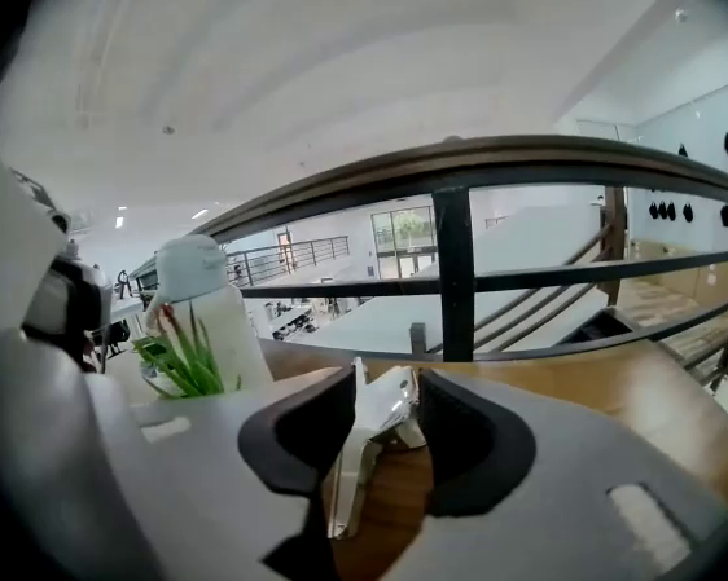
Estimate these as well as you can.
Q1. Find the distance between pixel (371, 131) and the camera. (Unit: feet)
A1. approx. 11.7 ft

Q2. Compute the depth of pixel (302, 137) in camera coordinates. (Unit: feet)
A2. approx. 11.8 ft

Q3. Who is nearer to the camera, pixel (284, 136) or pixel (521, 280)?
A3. pixel (521, 280)

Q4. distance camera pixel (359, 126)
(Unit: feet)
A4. approx. 11.1 ft

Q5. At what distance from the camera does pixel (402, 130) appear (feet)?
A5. approx. 11.5 ft

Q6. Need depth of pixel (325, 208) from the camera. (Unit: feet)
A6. approx. 1.2 ft

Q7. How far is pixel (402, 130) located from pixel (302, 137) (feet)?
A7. approx. 7.3 ft

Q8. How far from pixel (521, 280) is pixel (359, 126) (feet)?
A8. approx. 15.3 ft

